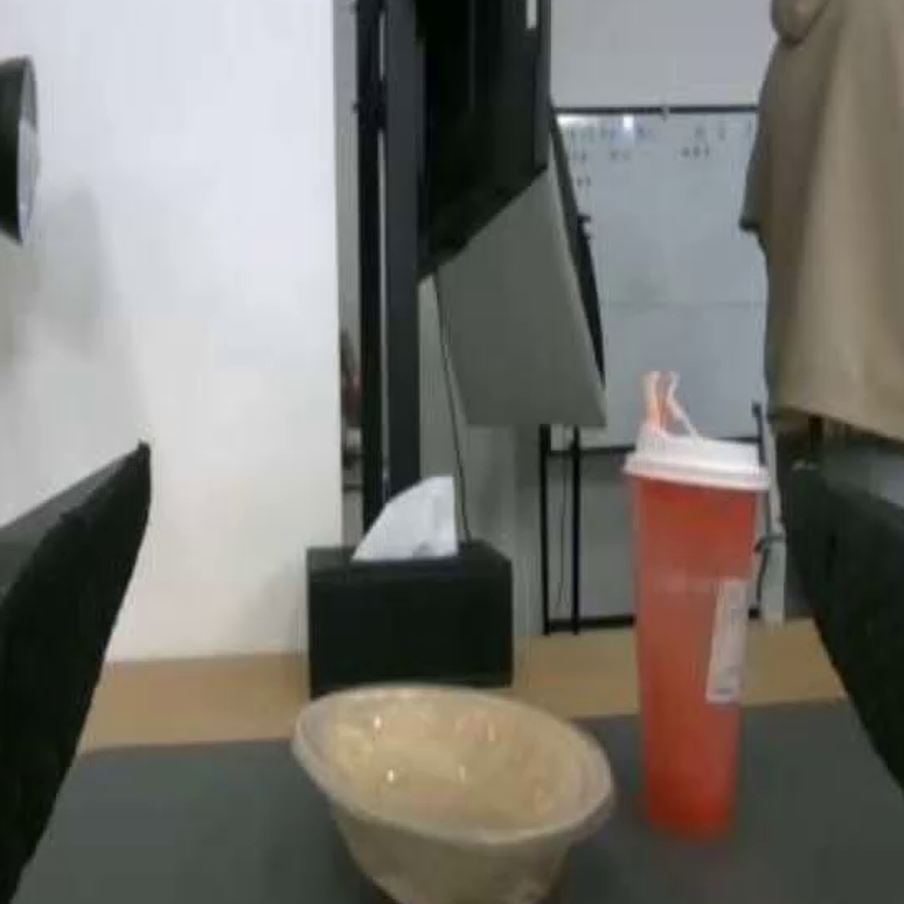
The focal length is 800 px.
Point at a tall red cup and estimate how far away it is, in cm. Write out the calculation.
Pixel: (698, 621)
Endpoints: (635, 606), (748, 606)
Size in the image = 748 - 635 = 113 px
Physical size ≈ 6.9 cm
Depth = focal length * physical size / size in the image = 800 * 6.9 / 113 = 48.8 cm
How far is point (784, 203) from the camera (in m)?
1.461
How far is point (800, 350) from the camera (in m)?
1.350
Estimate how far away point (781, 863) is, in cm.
49.1
